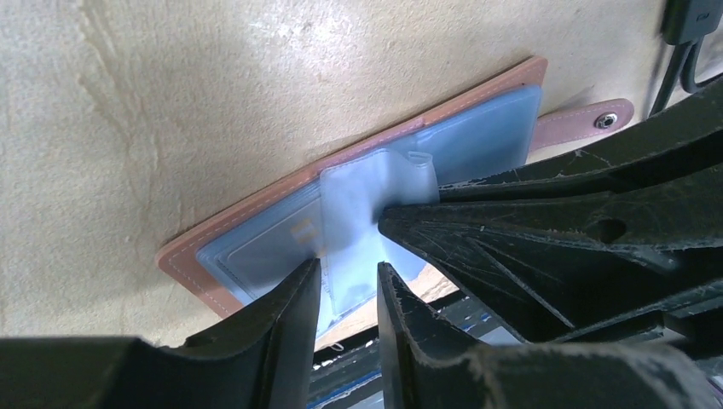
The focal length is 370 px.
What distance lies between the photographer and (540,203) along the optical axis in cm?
11.7

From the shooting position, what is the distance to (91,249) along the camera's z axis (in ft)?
0.342

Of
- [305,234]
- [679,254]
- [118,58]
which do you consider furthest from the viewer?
[305,234]

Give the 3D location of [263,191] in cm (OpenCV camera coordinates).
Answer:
(-3.4, -0.5, 12.0)

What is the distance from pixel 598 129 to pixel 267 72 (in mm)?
181

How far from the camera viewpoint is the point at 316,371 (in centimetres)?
24.7

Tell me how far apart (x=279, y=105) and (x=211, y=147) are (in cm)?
2.3

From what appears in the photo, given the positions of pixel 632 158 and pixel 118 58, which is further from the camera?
pixel 632 158

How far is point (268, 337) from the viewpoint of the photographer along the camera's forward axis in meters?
0.074

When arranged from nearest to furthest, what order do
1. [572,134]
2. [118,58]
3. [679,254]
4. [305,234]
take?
[118,58], [679,254], [305,234], [572,134]

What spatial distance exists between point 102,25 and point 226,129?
0.115 feet

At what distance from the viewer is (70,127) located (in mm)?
81

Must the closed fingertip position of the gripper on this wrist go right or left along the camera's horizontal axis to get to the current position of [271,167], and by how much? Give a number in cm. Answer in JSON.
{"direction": "left", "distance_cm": 2.3}

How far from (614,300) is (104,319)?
0.557 ft

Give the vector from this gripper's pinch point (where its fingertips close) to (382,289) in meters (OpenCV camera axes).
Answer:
(0.013, 0.000, -0.037)

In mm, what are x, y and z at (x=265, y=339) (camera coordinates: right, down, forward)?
(-20, 26, 72)

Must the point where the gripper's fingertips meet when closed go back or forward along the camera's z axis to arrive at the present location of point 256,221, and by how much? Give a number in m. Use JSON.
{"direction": "back", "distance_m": 0.025}

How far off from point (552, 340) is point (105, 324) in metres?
0.160

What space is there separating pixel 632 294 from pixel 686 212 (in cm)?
3.4

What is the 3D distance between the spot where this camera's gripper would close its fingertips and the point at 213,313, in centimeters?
6.0

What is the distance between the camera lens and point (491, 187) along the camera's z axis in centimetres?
13.2

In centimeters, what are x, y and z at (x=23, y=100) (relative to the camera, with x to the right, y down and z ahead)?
(-7.0, -2.2, 7.4)

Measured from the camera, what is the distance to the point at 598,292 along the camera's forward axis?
4.82 inches

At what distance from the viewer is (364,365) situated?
0.283 m

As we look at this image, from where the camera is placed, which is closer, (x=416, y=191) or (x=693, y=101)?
(x=693, y=101)

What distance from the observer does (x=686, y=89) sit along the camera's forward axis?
0.220m

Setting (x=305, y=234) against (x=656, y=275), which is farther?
(x=305, y=234)
